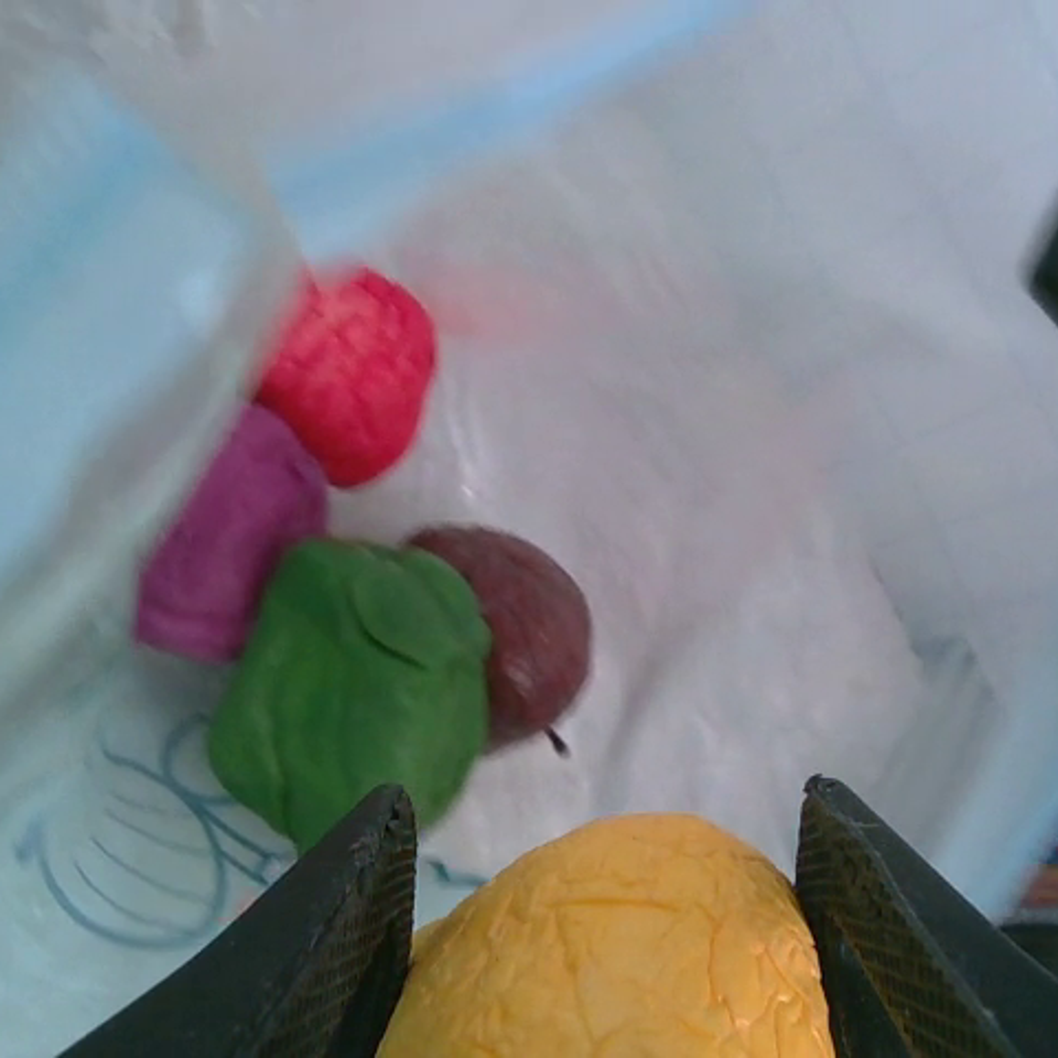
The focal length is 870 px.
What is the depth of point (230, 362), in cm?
23.6
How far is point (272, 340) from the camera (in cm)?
24.0
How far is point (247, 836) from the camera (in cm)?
25.5
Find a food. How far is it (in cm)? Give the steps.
Location: (355, 693)
Edge pixels: (246, 652), (482, 750)
Size in pixels = √((482 − 246)² + (750 − 652)²) = 256 px
Physical size ≈ 6.6 cm
Depth = focal length × physical size ÷ size in pixels = 870 × 6.6 ÷ 256 = 22.4 cm
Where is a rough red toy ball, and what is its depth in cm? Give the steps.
Location: (349, 373)
Edge pixels: (277, 340), (421, 412)
Size in pixels = √((421 − 277)² + (412 − 340)²) = 161 px
Physical size ≈ 4.7 cm
Depth = focal length × physical size ÷ size in pixels = 870 × 4.7 ÷ 161 = 25.4 cm
